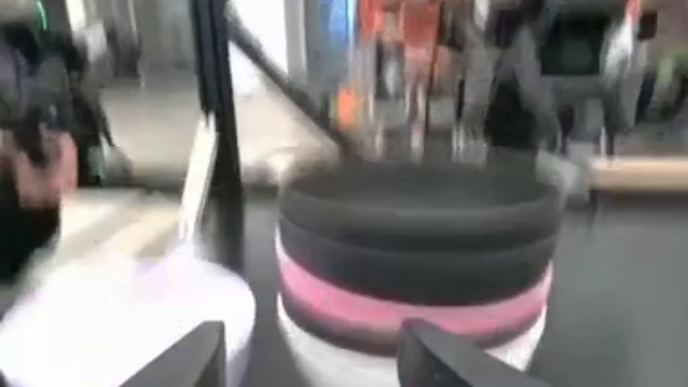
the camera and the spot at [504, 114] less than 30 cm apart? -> No.
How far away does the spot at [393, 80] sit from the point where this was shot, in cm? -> About 265.1 cm.
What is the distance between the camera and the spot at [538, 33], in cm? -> About 55.3 cm.
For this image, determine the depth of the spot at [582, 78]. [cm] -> About 53.7 cm.
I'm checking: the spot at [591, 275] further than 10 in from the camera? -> Yes.
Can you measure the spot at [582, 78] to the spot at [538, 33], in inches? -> About 2.2 in.
